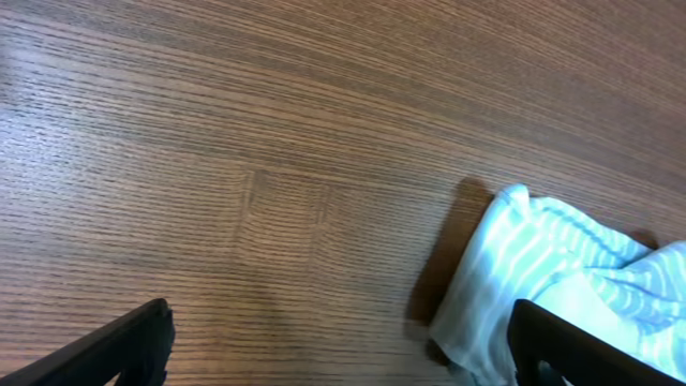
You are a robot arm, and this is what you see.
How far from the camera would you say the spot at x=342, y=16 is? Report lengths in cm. 17.3 cm
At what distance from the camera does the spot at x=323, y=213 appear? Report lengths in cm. 17.1 cm
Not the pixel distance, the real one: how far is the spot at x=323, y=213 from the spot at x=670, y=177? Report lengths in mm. 270 mm
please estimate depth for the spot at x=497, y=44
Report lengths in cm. 20.4 cm
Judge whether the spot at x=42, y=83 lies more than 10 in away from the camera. no
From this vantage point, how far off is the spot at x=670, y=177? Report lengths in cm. 25.8 cm
